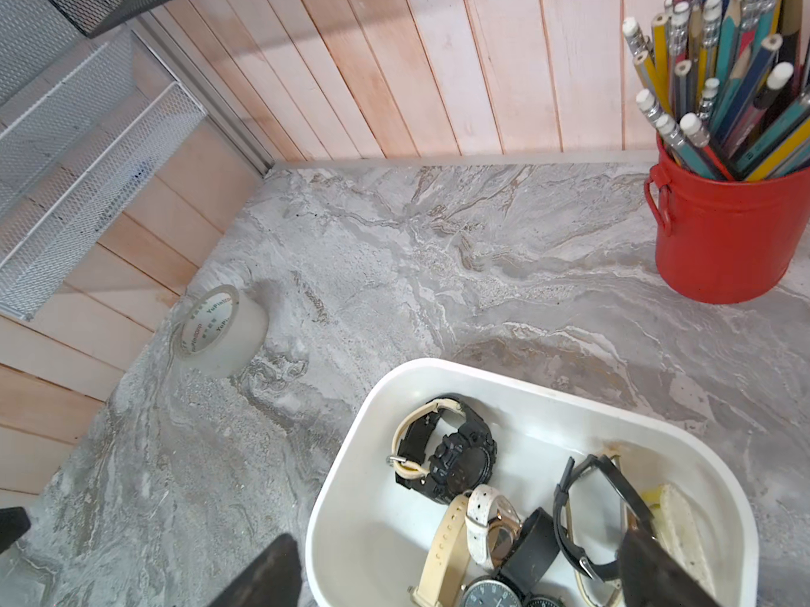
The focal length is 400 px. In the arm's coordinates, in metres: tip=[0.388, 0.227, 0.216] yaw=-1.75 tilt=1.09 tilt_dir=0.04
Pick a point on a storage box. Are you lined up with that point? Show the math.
Storage box: at (351, 551)
Spot straight below the gripper: (579, 592)
Offset right in the image ≈ -0.161 m
Offset up in the image ≈ 0.024 m
Image right, in the arm's axes = (cos(yaw), sin(yaw)) = (cos(-1.75), sin(-1.75)) = (-0.178, -0.984)
Image up, in the arm's axes = (-sin(yaw), cos(yaw)) = (0.984, -0.178)
Move = offset right · image right + offset up · image up = -0.161 · (-0.178, -0.984) + 0.024 · (0.984, -0.178) = (0.052, 0.154) m
New position = tip + move = (0.388, 0.227) + (0.052, 0.154) = (0.440, 0.381) m
Distance to move = √(0.052² + 0.154²) = 0.163 m
Lined up (within 0.02 m)? 0.163 ≥ 0.02, so no
